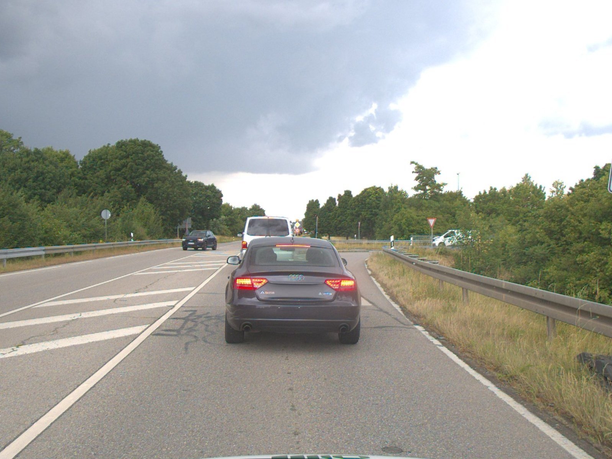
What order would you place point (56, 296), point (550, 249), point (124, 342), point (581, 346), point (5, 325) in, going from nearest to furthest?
1. point (581, 346)
2. point (124, 342)
3. point (5, 325)
4. point (56, 296)
5. point (550, 249)

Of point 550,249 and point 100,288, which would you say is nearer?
point 100,288

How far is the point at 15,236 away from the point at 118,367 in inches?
876

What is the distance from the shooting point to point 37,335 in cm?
865

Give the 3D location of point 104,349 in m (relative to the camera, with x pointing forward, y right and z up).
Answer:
(7.81, -2.57, -1.45)

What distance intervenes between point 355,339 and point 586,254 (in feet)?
69.9

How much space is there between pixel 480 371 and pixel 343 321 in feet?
5.46

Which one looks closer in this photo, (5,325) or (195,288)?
(5,325)

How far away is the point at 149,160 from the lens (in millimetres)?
72611

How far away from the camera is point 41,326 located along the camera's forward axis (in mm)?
9501

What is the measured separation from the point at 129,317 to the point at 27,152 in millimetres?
60080

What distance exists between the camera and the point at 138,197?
72.0m

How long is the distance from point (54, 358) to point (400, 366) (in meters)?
4.03

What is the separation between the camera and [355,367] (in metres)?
6.97

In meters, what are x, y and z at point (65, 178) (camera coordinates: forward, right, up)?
(65.81, -25.95, 5.28)

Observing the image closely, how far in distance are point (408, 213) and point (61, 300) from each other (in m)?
62.6

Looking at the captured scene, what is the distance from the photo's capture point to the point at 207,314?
36.5 feet

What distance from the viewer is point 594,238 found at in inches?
1106

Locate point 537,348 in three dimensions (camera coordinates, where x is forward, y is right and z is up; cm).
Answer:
(687, 255, -125)

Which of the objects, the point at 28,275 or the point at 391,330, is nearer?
the point at 391,330

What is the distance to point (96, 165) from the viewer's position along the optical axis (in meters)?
76.4

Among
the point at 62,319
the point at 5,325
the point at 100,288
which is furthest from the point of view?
the point at 100,288

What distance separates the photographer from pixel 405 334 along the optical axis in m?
9.30
